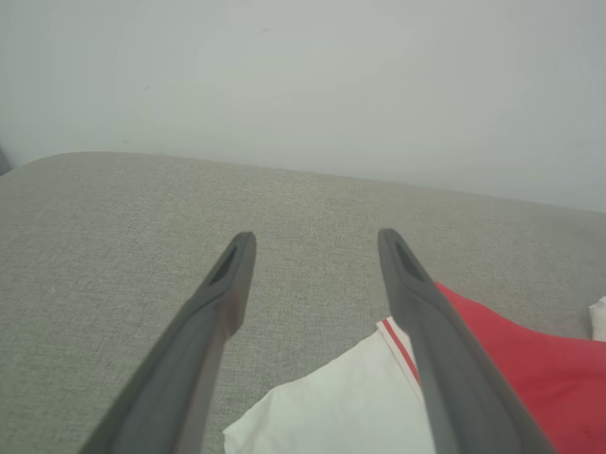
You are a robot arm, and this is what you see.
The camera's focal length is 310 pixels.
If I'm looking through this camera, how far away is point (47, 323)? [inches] ~8.7 in
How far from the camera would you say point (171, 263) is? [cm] ~27.1 cm
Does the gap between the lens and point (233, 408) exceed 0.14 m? Yes
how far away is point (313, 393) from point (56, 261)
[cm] ~23.4 cm
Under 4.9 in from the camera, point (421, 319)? Yes
